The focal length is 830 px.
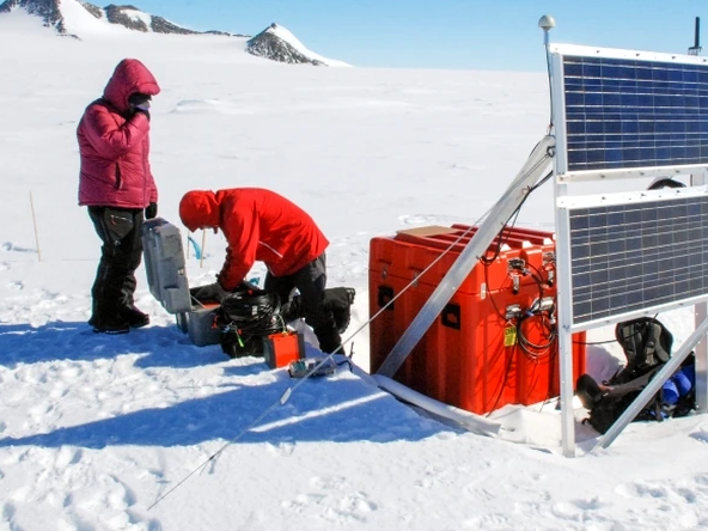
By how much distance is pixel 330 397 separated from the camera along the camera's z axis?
495 centimetres

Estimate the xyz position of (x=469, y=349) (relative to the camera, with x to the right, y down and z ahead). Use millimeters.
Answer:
(699, 510, 4997)

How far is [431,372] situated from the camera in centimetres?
536

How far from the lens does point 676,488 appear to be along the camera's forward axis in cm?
370

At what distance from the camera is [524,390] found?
5342mm

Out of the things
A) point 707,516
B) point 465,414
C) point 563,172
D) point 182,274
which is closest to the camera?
point 707,516

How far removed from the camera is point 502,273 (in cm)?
501

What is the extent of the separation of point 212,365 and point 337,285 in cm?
271

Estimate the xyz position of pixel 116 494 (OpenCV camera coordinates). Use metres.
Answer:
(-1.09, 1.05, 3.92)

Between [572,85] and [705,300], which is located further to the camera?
[705,300]

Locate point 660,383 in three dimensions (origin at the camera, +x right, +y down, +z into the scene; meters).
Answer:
(1.72, 0.66, 4.56)

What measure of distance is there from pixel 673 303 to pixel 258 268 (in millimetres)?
4773

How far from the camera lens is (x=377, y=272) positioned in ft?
19.4

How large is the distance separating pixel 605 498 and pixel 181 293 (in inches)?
136

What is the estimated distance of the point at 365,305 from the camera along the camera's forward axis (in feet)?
23.6

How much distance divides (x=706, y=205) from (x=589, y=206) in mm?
1163

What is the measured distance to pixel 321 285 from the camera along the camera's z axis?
5.91m

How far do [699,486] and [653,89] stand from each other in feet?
7.21

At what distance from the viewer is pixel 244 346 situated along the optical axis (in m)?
5.69

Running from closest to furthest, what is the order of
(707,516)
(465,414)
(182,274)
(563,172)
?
(707,516)
(563,172)
(465,414)
(182,274)

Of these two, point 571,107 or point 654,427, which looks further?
point 654,427

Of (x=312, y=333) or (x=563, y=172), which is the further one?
(x=312, y=333)

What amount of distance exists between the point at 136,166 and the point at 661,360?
13.0 ft
